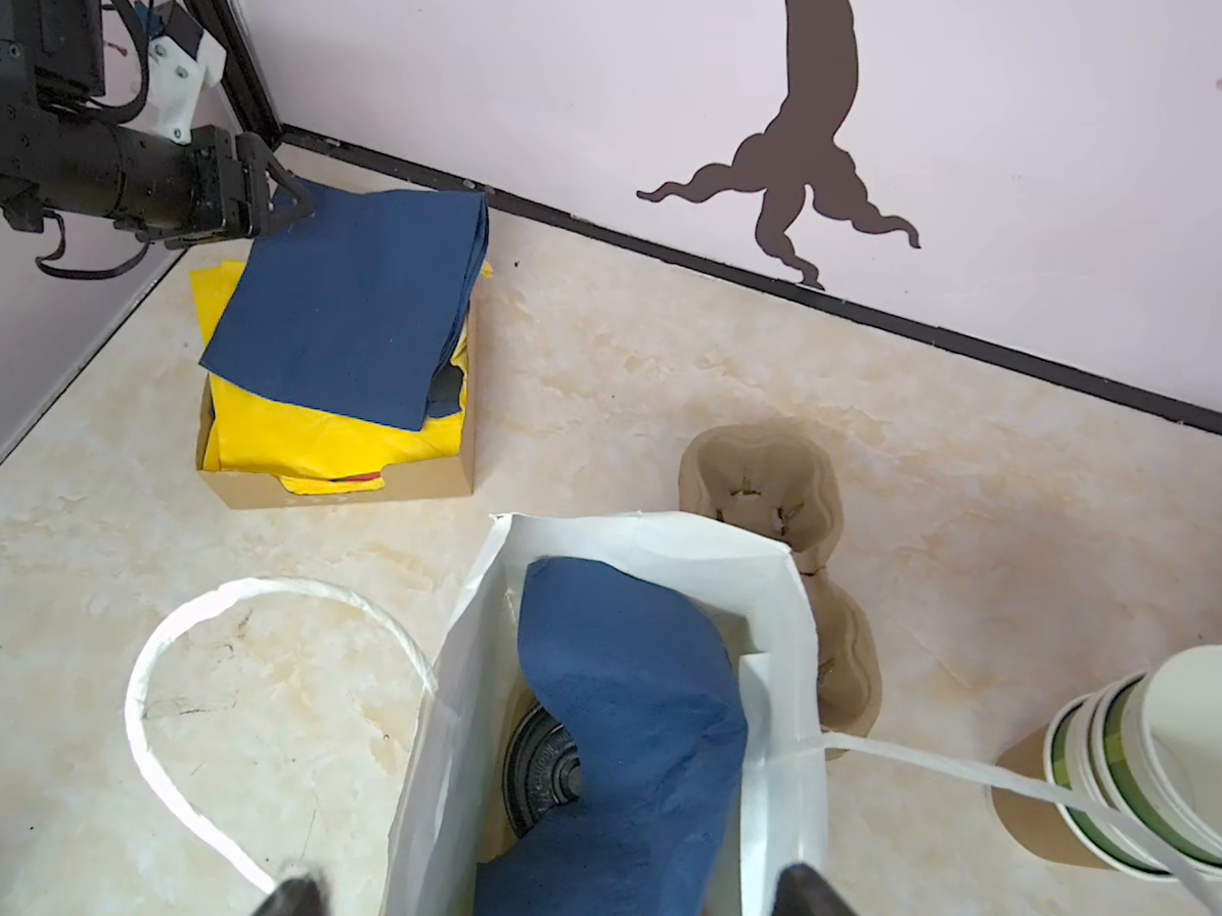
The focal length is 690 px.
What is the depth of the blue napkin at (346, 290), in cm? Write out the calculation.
True size ≈ 19.3 cm
Opposite edges: (325, 411), (363, 194)
Size in the image = √((363 − 325)² + (411 − 194)²) = 220 px
Distance = focal length × true size / size in the image = 690 × 19.3 / 220 = 60.5 cm
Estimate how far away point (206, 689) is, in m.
0.508
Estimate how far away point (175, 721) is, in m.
0.500
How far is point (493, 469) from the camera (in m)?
0.572
